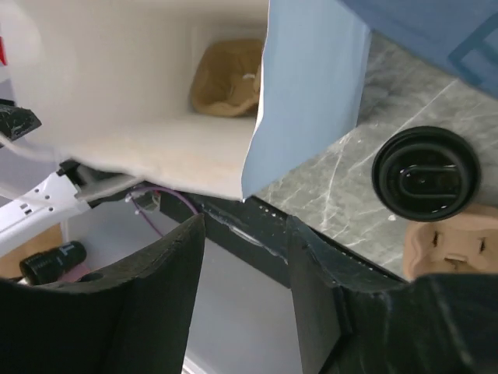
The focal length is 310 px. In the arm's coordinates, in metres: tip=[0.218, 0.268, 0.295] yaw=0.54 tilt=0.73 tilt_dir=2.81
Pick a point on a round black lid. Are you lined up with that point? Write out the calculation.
Round black lid: at (426, 169)
Spot straight below the gripper: (367, 134)
Offset right in the picture ≈ 0.072 m
Offset up in the picture ≈ -0.008 m
Picture right, in the arm's axes = (cos(yaw), sin(yaw)) = (cos(0.54), sin(0.54)) = (0.858, 0.514)
Picture up, in the arm's axes = (-sin(yaw), cos(yaw)) = (-0.514, 0.858)
Move = offset right * picture right + offset up * picture up = 0.072 * (0.858, 0.514) + (-0.008) * (-0.514, 0.858) = (0.066, 0.030) m
Target = tip + move = (0.218, 0.268) + (0.066, 0.030) = (0.284, 0.298) m
Length of the move = sqrt(0.066^2 + 0.030^2) = 0.072 m
Lined up (within 0.02 m)? 0.072 >= 0.02, so no
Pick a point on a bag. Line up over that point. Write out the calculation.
Bag: at (103, 69)
Spot straight below the gripper: (367, 134)
Offset right in the picture ≈ -0.203 m
Offset up in the picture ≈ 0.075 m
Picture right, in the arm's axes = (cos(yaw), sin(yaw)) = (cos(0.54), sin(0.54)) = (0.858, 0.514)
Picture up, in the arm's axes = (-sin(yaw), cos(yaw)) = (-0.514, 0.858)
Move = offset right * picture right + offset up * picture up = -0.203 * (0.858, 0.514) + 0.075 * (-0.514, 0.858) = (-0.213, -0.040) m
Target = tip + move = (0.218, 0.268) + (-0.213, -0.040) = (0.005, 0.228) m
Length of the move = sqrt((-0.213)^2 + (-0.040)^2) = 0.217 m
Already lined up (within 0.02 m)? 0.217 >= 0.02, so no
